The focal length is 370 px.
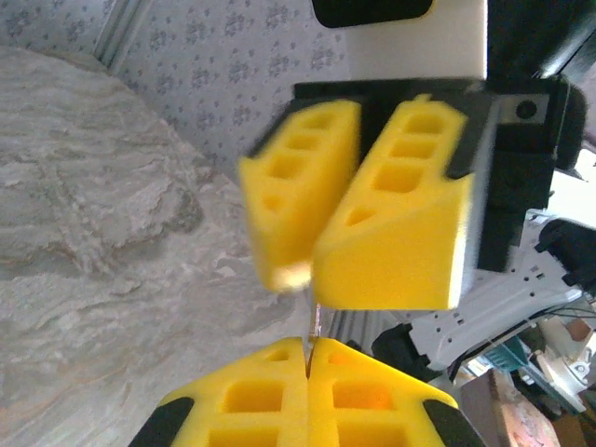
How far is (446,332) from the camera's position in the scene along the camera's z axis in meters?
0.46

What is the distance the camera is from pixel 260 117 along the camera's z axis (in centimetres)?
76.4

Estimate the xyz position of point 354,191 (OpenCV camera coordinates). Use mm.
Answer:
(12, -8, 85)

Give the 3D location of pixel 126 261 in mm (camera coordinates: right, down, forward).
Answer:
(-220, 46, 453)

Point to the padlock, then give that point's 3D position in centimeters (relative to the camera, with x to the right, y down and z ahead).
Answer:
(295, 274), at (-0.2, 1.2, 8.9)

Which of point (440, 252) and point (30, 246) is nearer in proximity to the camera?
point (440, 252)

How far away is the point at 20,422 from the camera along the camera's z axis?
0.29 meters

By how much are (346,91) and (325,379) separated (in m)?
0.10

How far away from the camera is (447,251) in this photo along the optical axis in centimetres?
7.8

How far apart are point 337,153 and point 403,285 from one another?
0.04 m

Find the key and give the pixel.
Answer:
(317, 326)

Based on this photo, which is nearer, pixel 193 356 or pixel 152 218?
pixel 193 356

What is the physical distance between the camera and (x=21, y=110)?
19.95 inches

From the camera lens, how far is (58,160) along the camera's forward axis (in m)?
0.49

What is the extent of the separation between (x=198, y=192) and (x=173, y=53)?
327mm

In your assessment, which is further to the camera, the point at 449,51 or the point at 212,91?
the point at 212,91

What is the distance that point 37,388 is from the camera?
30.7 centimetres

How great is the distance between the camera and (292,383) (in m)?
0.07

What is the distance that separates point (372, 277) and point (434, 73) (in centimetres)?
9.2
